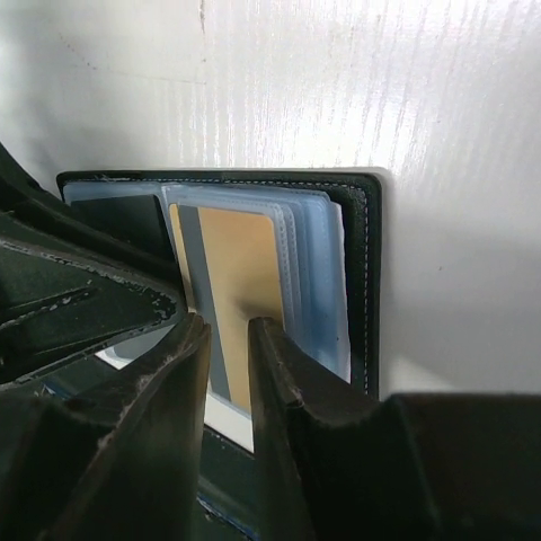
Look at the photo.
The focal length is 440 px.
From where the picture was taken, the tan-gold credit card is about 16 centimetres away.
